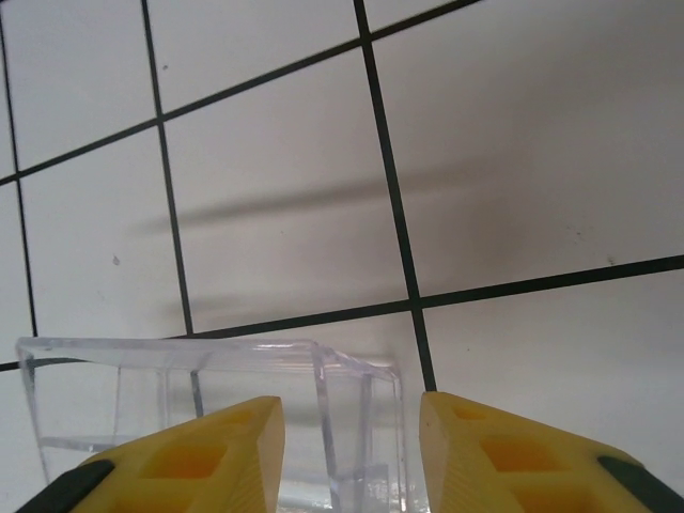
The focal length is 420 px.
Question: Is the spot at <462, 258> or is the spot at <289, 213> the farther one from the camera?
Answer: The spot at <289, 213> is the more distant one.

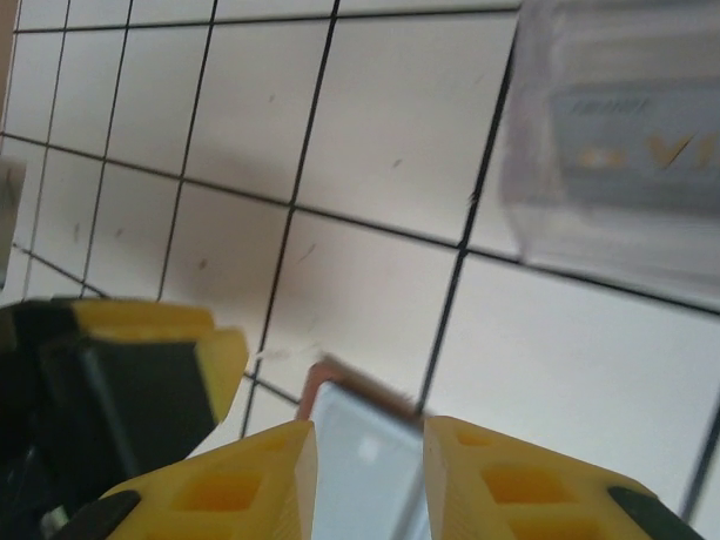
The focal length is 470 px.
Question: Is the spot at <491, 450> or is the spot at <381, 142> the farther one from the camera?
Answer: The spot at <381, 142> is the more distant one.

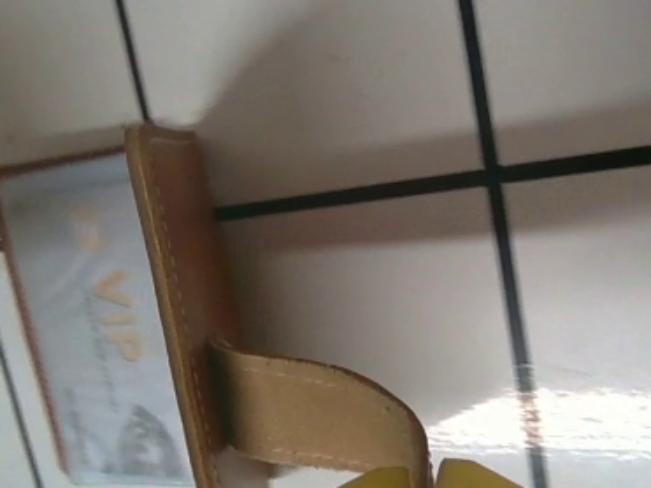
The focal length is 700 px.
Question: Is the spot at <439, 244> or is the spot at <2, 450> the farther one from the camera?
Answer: The spot at <2, 450> is the more distant one.

